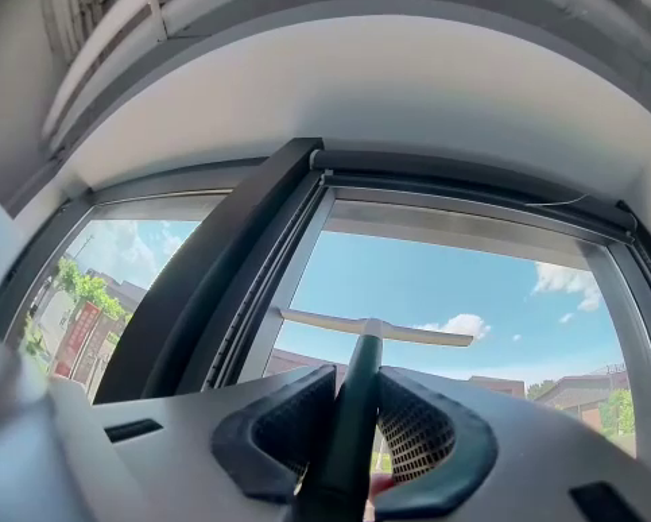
1. When you look at this photo, can you tell me which of the two, the spot at (282, 239) or the handle, is positioned farther away from the camera that took it? Reply in plain English.
It's the spot at (282, 239).
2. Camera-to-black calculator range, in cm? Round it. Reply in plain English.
I can't find the black calculator in this picture.
